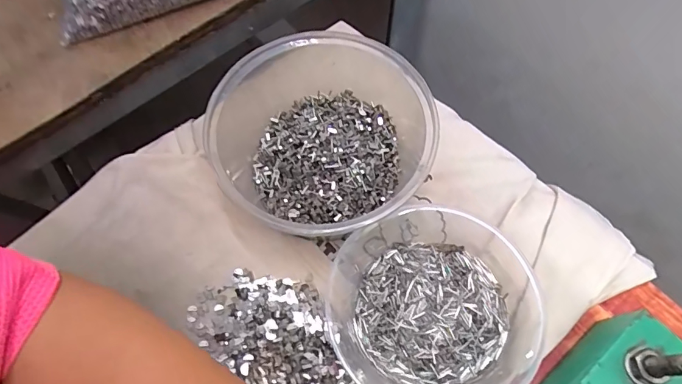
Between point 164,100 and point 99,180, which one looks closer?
point 99,180

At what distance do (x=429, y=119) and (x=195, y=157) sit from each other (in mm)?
179

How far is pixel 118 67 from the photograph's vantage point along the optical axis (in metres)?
0.365

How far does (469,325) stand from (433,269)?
40 millimetres

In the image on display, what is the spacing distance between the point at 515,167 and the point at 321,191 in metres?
0.156

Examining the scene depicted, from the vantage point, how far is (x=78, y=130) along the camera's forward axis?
370mm

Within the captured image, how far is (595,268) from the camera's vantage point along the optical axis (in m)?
0.299

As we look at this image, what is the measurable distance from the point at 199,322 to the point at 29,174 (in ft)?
0.708

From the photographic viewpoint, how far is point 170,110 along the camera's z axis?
447mm

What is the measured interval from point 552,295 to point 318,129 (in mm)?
193

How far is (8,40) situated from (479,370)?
1.519ft

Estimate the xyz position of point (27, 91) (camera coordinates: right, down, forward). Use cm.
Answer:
(-25.1, -8.0, 35.4)

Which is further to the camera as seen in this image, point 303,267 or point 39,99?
point 39,99

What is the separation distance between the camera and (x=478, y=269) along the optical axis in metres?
0.287

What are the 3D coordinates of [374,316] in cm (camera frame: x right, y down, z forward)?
(2.1, 7.8, 27.8)

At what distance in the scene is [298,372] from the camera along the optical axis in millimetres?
269

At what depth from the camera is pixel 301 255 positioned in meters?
0.318

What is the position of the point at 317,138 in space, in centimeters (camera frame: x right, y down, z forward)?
(-1.6, -3.8, 30.9)

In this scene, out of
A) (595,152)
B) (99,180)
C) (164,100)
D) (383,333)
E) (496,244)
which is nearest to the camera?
(383,333)

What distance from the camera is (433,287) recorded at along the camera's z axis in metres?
0.284

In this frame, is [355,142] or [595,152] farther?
[595,152]

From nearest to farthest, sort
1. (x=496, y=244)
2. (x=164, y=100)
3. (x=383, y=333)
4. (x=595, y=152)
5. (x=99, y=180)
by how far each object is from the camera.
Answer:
(x=383, y=333), (x=496, y=244), (x=99, y=180), (x=164, y=100), (x=595, y=152)

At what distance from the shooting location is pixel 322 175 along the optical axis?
30.4 cm
